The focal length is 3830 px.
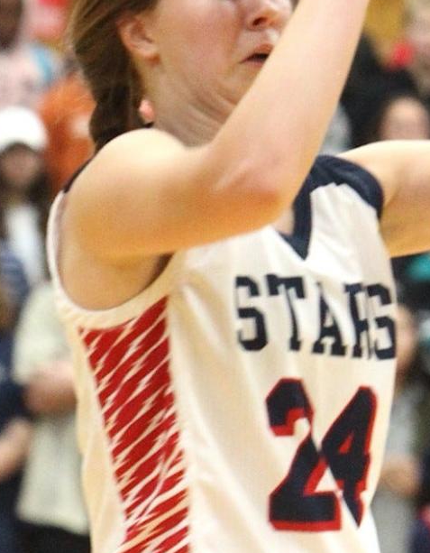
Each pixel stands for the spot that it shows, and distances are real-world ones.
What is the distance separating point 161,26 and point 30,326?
25.0 feet

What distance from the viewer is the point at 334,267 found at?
18.1 feet

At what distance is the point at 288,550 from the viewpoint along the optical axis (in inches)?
207

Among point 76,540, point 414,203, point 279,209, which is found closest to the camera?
point 279,209

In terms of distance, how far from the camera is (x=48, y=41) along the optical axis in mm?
18950

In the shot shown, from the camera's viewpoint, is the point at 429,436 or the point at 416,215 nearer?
the point at 416,215

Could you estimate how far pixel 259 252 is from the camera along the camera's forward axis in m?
5.42

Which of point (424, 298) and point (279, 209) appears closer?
point (279, 209)

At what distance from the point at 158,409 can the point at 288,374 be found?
0.20 meters

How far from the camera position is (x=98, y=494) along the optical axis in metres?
5.54

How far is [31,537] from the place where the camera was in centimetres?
1287

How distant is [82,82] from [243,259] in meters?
0.77

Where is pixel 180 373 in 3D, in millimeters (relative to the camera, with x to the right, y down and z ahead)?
(-48, 135, 5329)

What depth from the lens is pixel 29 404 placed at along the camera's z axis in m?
12.9

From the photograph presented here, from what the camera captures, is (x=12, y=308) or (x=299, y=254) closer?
(x=299, y=254)

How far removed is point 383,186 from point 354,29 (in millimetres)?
909

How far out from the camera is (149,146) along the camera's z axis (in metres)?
5.21

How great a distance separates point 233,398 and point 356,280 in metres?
0.34

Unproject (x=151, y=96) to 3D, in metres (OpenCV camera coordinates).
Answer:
(-0.09, -0.27, 5.64)

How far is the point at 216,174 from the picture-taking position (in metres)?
4.85

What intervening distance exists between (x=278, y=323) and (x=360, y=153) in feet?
2.28

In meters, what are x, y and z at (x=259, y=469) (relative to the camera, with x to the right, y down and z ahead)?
(0.06, 0.27, 5.28)

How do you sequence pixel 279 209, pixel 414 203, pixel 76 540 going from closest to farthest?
pixel 279 209, pixel 414 203, pixel 76 540
